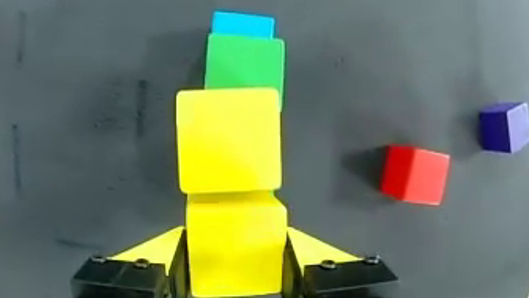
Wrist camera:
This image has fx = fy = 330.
If the camera moved only as far as the blue cube near [241, 24] is away, would it still fall short of the yellow cube near [227, 126]?
Answer: no
To pass between the purple cube near [504, 123] and the green cube near [241, 60] without going around either, which side of the purple cube near [504, 123] should the fingers skim past, right or left?
Answer: left
Which side of the yellow cube near [227, 126], right or left in the image, would need padding to protect it from a sideways knock against the purple cube near [504, 123]?
Answer: right
If fog creeps into the image from the top edge, which of the yellow cube near [227, 126] or the blue cube near [241, 24] is swallowed first?
Answer: the blue cube
If objects are stored in an array ordered by image column, with index 0 at the left, which gets the last index: the blue cube near [241, 24] or the red cube near [416, 171]?
Answer: the red cube
Suppose the red cube near [416, 171] is to be moved into the blue cube near [241, 24]'s column of the photo. Is the needed shift toward the left?
Answer: yes
